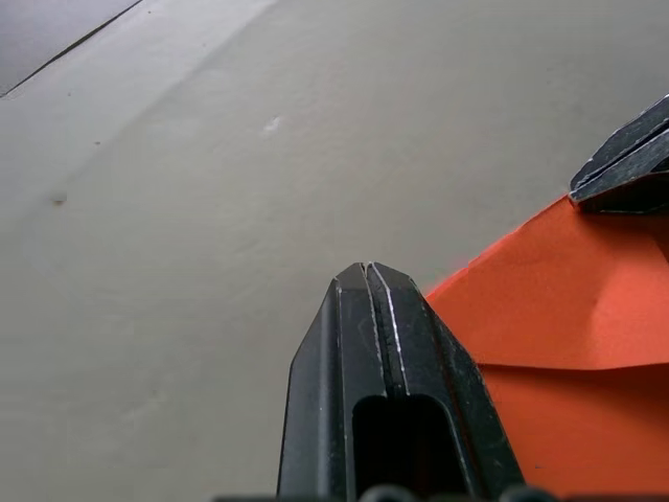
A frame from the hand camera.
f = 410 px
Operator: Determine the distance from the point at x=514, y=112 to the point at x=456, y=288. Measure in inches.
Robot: 2.8 in
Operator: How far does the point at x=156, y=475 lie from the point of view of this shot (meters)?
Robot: 0.085 m
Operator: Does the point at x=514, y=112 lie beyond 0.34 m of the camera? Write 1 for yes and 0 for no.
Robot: 0
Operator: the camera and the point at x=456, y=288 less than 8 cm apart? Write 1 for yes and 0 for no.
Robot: 0
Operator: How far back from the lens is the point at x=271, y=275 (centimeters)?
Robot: 10.9 cm
